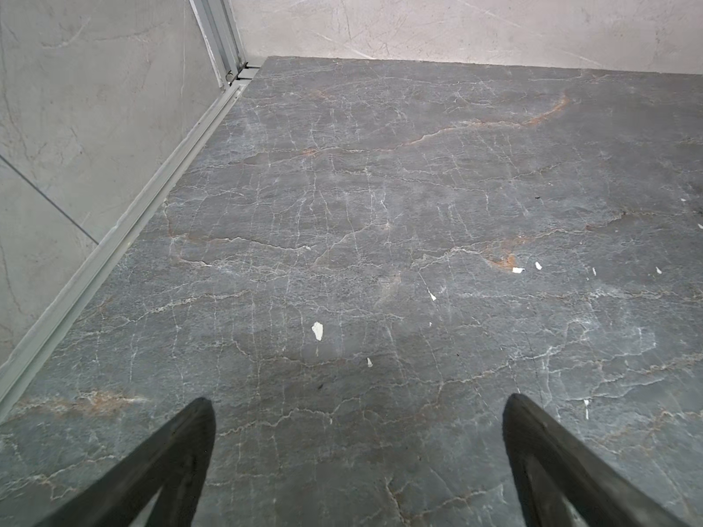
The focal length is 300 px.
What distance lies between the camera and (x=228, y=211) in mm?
228

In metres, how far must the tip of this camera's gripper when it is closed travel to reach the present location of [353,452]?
0.06

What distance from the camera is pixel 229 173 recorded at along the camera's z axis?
25.2cm

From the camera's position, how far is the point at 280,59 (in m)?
0.36

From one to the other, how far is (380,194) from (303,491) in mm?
178

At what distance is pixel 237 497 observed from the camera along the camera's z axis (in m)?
0.09

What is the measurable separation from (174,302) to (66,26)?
0.23 metres

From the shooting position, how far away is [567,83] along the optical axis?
0.985ft

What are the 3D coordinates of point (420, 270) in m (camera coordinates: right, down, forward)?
(0.045, 0.004, 0.190)

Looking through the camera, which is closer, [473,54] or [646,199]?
[646,199]

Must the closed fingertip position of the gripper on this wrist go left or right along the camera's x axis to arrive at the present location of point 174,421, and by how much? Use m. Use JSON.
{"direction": "left", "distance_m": 0.046}

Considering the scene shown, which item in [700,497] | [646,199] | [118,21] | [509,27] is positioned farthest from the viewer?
[509,27]

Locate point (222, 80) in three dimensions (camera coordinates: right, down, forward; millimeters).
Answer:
(-177, -236, 399)

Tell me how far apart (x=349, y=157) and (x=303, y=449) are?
20.3 cm

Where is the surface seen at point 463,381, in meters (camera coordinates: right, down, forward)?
(0.058, 0.057, 0.153)

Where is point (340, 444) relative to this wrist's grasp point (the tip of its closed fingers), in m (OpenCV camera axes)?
(-0.007, 0.033, 0.046)

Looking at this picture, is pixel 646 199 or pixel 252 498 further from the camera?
pixel 646 199

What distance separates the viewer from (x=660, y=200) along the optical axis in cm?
20.9

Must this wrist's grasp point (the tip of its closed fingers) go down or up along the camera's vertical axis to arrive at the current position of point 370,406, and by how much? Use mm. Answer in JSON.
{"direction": "down", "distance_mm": 20}

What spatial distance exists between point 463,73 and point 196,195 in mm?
303

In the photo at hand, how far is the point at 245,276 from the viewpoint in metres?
0.20

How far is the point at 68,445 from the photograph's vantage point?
0.489ft

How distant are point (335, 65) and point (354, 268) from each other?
27.5cm

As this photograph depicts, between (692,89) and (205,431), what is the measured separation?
0.49 metres

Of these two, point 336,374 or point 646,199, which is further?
point 646,199

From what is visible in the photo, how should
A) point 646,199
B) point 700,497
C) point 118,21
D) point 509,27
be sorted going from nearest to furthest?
point 700,497 < point 646,199 < point 118,21 < point 509,27

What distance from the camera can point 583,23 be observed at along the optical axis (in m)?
0.31
